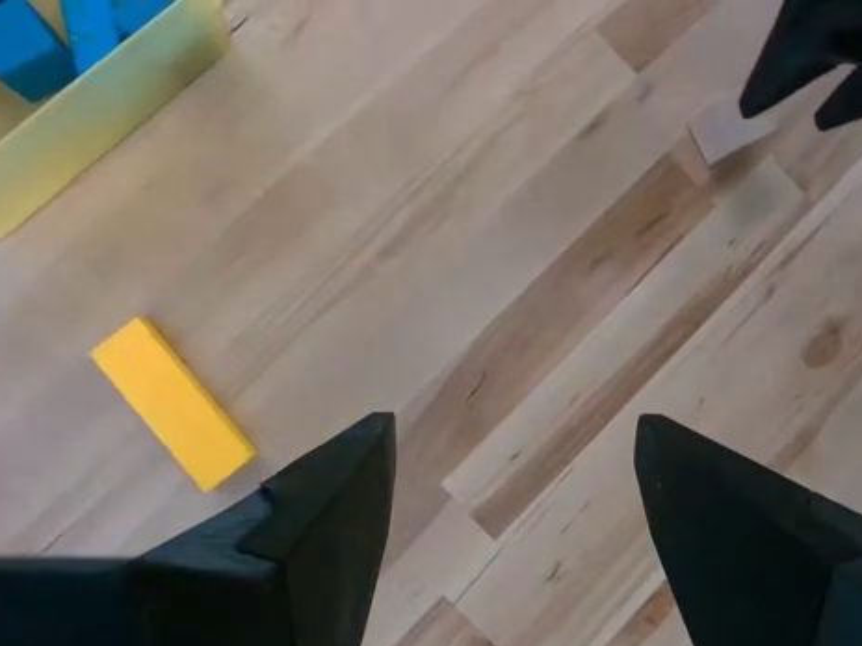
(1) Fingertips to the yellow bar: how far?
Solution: approx. 24.4 centimetres
